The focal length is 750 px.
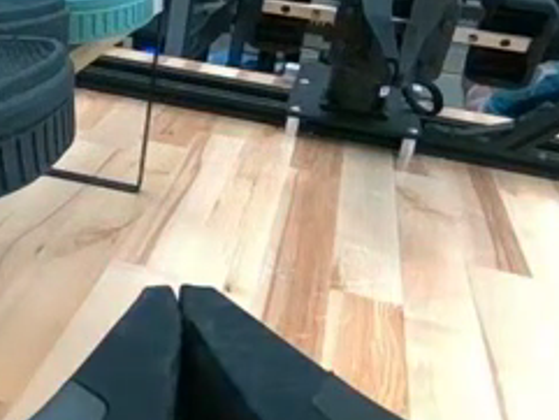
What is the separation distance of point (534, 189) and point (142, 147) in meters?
0.353

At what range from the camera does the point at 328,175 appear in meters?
0.670

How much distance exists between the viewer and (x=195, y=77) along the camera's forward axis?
0.810 m

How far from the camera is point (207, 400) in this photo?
0.277ft

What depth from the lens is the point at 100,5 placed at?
328 millimetres

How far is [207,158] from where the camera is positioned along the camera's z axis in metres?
0.651

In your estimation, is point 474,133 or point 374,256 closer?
point 374,256

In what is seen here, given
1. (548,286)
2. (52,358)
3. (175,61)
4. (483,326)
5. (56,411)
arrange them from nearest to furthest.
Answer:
1. (56,411)
2. (52,358)
3. (483,326)
4. (548,286)
5. (175,61)

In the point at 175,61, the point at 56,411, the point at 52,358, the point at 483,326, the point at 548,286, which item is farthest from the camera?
the point at 175,61

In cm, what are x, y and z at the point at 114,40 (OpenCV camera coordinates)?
(-7.9, -8.1, 35.2)

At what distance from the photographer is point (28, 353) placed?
36.6 cm

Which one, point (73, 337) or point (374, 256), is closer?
point (73, 337)

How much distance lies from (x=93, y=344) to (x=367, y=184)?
0.342 meters

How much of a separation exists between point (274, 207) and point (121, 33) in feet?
0.855

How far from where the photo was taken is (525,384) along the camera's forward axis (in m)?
0.442

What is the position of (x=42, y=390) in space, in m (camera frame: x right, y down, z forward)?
(-0.111, 0.086, 0.344)

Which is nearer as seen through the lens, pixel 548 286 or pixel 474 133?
pixel 548 286

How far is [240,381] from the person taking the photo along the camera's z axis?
75 mm

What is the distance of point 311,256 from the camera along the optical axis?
527 millimetres

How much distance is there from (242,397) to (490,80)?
0.510 meters

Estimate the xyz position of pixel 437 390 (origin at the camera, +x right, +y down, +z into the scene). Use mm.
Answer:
(79, 94, 419)

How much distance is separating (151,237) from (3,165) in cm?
32.5

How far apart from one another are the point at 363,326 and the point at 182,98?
39.2 centimetres
